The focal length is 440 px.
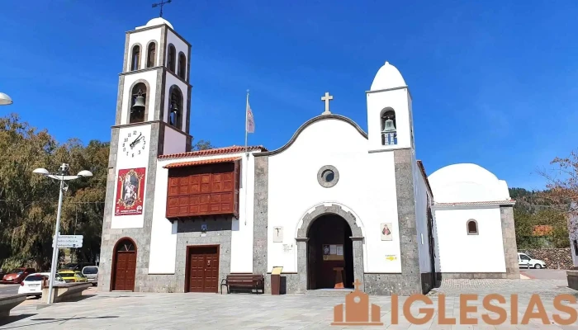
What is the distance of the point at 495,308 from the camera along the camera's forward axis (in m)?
11.3

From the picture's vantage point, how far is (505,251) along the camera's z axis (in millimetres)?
24219

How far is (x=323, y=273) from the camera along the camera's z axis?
18.8 meters

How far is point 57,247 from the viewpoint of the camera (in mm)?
14531

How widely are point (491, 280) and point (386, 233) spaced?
1009 cm

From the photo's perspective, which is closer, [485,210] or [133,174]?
[133,174]

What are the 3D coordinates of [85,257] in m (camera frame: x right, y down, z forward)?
(-18.18, 8.30, 39.12)

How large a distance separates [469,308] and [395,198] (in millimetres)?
5958

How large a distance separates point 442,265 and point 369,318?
16919mm

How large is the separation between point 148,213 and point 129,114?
5376mm

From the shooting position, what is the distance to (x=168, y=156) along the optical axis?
2055cm

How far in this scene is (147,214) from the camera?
66.2 feet

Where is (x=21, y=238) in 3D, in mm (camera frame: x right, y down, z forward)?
(-17222, 4765, 28234)

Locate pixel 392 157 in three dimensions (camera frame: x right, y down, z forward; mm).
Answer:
(4074, -276, 17219)

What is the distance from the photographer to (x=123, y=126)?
21766 millimetres

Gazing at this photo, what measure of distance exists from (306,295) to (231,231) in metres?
4.33

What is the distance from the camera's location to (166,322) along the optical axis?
394 inches

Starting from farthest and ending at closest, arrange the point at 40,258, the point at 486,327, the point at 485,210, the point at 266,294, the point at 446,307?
1. the point at 40,258
2. the point at 485,210
3. the point at 266,294
4. the point at 446,307
5. the point at 486,327

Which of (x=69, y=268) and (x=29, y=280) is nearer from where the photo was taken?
(x=29, y=280)

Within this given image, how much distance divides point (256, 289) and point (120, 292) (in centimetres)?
640

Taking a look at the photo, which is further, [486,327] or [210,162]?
[210,162]

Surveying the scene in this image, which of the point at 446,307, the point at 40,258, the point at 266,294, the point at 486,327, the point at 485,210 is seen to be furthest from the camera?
the point at 40,258

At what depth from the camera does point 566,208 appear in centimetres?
1383
